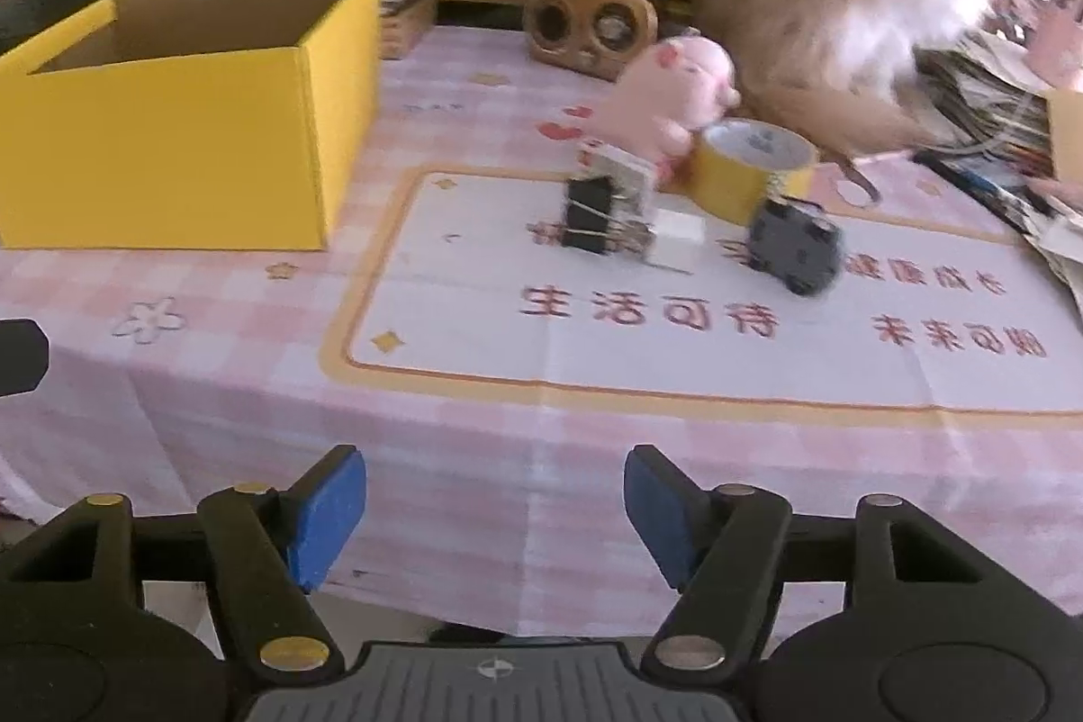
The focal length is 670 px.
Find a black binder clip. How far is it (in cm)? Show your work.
Pixel: (593, 223)
Edges: (584, 250), (594, 175)
Size in the image = sqrt((594 - 584)^2 + (250 - 175)^2) = 76 px
Actual size ≈ 4.3 cm
Distance from the camera = focal length * actual size / size in the image = 670 * 4.3 / 76 = 37.9 cm
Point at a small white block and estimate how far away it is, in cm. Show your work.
Pixel: (679, 232)
Edges: (669, 269), (679, 211)
Size in the image = sqrt((679 - 669)^2 + (269 - 211)^2) = 59 px
Actual size ≈ 3.2 cm
Distance from the camera = focal length * actual size / size in the image = 670 * 3.2 / 59 = 36.3 cm
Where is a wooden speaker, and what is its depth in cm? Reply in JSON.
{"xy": [589, 25], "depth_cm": 57.6}
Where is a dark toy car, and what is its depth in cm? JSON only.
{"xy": [796, 246], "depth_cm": 33.9}
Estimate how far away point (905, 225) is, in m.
0.417
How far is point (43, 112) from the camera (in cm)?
30.0
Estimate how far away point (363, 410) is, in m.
0.275
